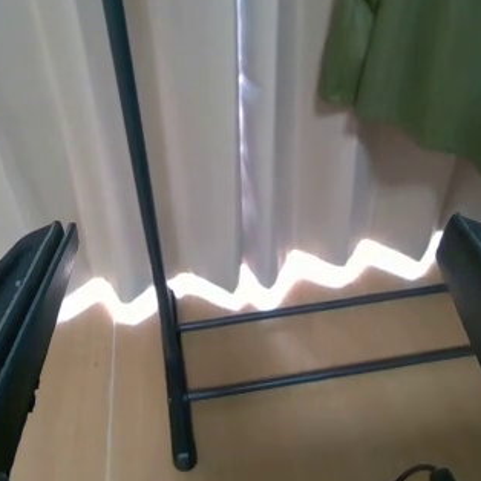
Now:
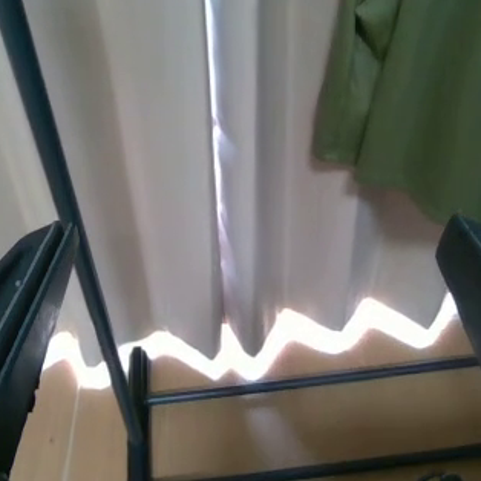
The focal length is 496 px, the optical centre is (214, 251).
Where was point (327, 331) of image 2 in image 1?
[331, 267]
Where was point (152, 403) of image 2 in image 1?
[183, 330]
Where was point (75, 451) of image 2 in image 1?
[118, 373]
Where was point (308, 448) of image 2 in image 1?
[320, 359]
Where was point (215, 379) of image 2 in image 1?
[235, 310]
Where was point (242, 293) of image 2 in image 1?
[259, 228]
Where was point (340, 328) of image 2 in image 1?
[343, 264]
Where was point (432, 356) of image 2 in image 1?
[422, 283]
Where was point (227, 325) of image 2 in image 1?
[245, 263]
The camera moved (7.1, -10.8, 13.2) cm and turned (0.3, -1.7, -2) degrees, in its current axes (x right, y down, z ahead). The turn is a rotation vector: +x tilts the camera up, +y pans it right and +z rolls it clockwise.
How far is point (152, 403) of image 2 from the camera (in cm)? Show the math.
Same point in image 1: (183, 330)
Lens distortion: small
With the camera's turn undone = (183, 330) rotated by (-0.3, 1.7, 2) degrees = (195, 332)
Disparity in y = 332 - 403 = -71 px
Pixels from centre = 332 - 251 = 81 px
Depth = (focal length · move down - pixels from centre · move ahead) / disparity = (496 · (-10.8) - 81 · 13.2) / (-71) = (-5356.8 - 1069.2) / (-71) = -6426 / (-71) = 90.5 cm
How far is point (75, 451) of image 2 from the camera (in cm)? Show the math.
Same point in image 1: (118, 373)
Lens distortion: small
With the camera's turn undone = (118, 373) rotated by (-0.3, 1.7, 2) degrees = (129, 372)
Disparity in y = 372 - 451 = -79 px
Pixels from centre = 372 - 251 = 121 px
Depth = (focal length · move down - pixels from centre · move ahead) / disparity = (496 · (-10.8) - 121 · 13.2) / (-79) = (-5356.8 - 1597.2) / (-79) = -6954 / (-79) = 88.0 cm
